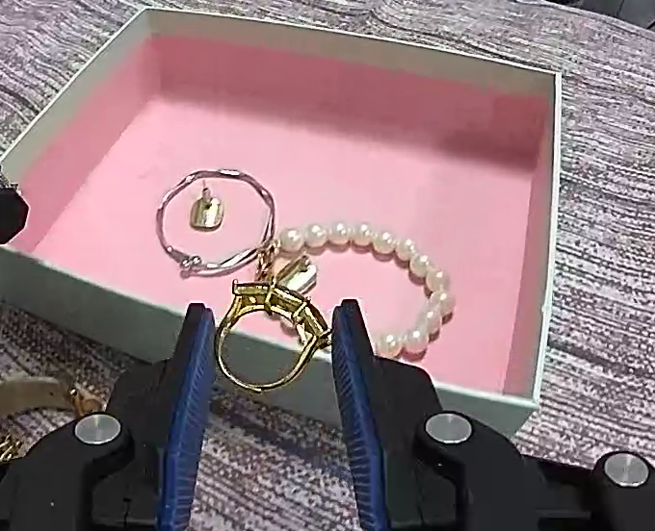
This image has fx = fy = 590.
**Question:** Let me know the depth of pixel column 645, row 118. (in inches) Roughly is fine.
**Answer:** 11 in or so.

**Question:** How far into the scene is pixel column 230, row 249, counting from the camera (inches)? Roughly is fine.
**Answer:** Pixel column 230, row 249 sits about 9 in away.

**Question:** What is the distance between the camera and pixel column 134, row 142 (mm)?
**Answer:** Roughly 268 mm.

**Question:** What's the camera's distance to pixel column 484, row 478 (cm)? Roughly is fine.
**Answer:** Approximately 7 cm.

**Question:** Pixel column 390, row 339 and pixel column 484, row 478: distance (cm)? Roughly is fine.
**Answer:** 13 cm or so.

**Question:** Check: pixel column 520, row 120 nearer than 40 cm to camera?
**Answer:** yep

